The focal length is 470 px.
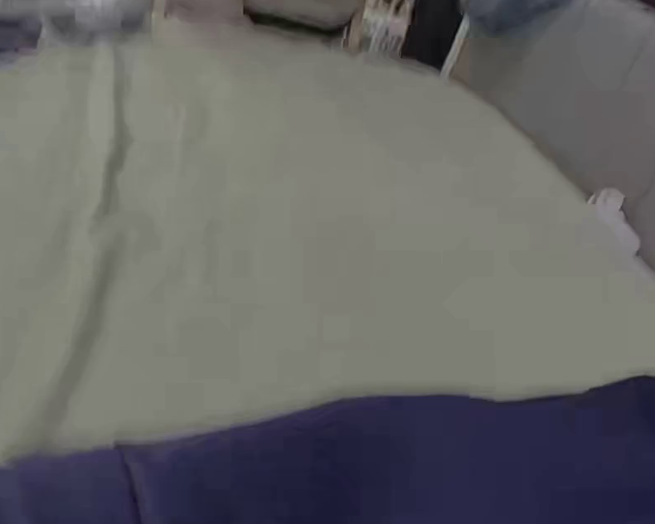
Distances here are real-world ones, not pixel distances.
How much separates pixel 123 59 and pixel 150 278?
1.571 feet

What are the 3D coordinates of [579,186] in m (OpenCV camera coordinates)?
(0.506, -0.168, 0.876)

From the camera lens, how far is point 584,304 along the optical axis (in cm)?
50.6

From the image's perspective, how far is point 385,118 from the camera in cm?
71.1

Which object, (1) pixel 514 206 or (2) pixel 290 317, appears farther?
(1) pixel 514 206

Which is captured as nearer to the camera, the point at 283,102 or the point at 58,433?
the point at 58,433

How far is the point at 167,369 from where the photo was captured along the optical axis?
25.1 cm

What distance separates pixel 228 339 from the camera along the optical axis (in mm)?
284

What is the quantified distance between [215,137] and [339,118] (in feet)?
0.720

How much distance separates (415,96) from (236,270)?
0.702 m

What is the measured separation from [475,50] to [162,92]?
0.890 m

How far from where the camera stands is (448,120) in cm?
85.2

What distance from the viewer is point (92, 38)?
0.668 metres

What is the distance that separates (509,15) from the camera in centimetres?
94.9

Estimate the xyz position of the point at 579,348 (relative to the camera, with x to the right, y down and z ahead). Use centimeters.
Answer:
(25.5, 7.4, 43.3)

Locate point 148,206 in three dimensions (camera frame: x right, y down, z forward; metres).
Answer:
(-0.139, -0.047, 0.355)

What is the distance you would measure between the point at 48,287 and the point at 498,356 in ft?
1.118

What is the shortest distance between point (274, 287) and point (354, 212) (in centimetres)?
14.9

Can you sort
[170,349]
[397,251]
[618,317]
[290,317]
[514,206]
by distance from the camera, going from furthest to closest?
[514,206] > [618,317] > [397,251] > [290,317] > [170,349]

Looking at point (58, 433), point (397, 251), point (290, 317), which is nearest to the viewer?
point (58, 433)

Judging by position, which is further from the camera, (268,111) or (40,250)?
(268,111)

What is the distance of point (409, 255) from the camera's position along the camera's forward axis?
0.430 m

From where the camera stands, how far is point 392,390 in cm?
30.0
